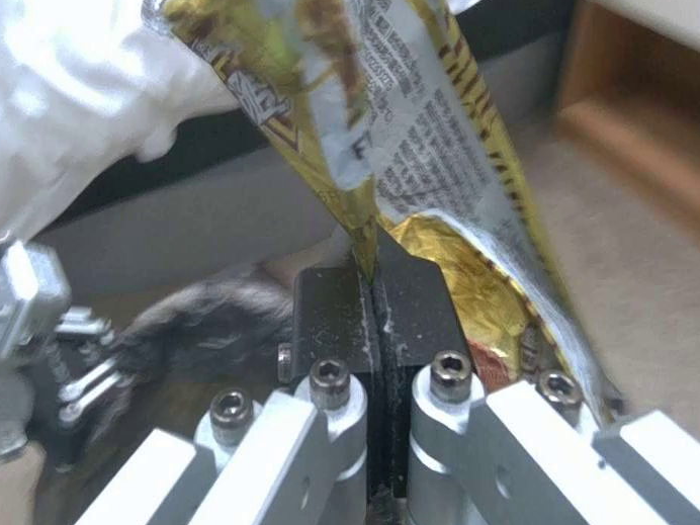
From this vantage point, how far off is point x=626, y=243?
A. 0.446 m
B. 0.097 m
C. 0.208 m
D. 0.956 m
D. 0.956 m
Seen from the camera, which is farther off, point x=223, y=202 or point x=44, y=137?
A. point x=44, y=137
B. point x=223, y=202
B. point x=223, y=202
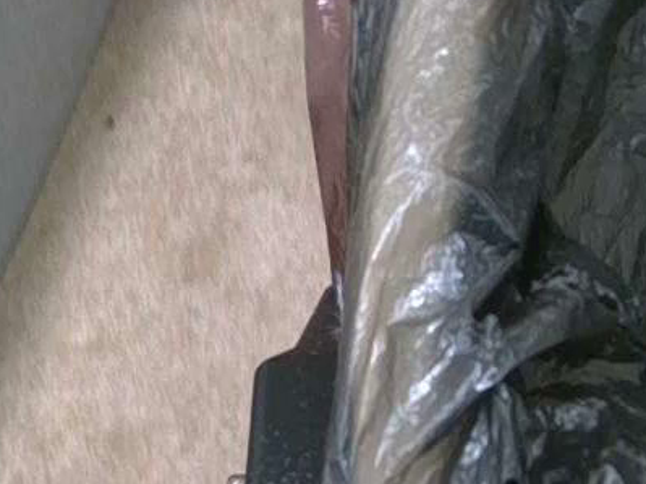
From this vantage point, how far off is point x=246, y=300?
A. 0.331 m
B. 0.075 m
C. 0.696 m
D. 0.157 m
C. 0.696 m
Seen from the camera, which is farther off, point x=65, y=326 or point x=44, y=172?
A. point x=65, y=326
B. point x=44, y=172
B. point x=44, y=172
